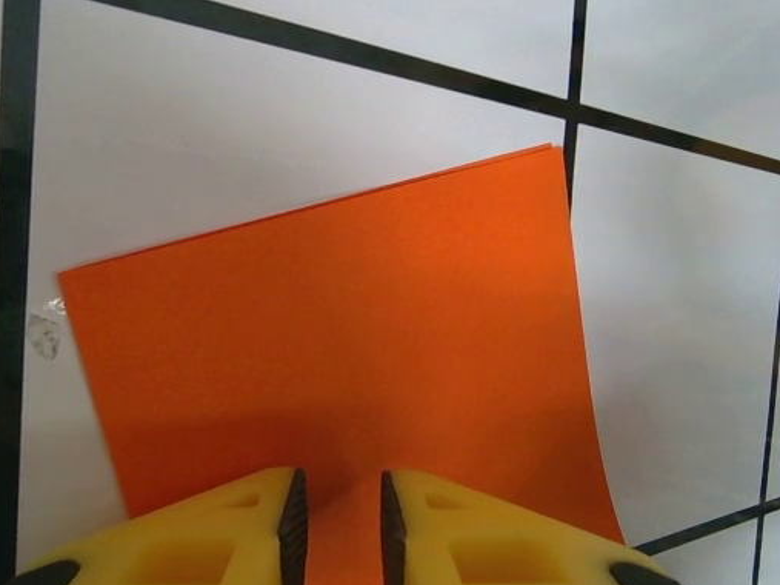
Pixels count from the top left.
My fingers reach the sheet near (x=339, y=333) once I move 0.1 cm left, 2.0 cm up and 1.5 cm forward.
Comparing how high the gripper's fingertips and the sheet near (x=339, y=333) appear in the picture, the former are lower.
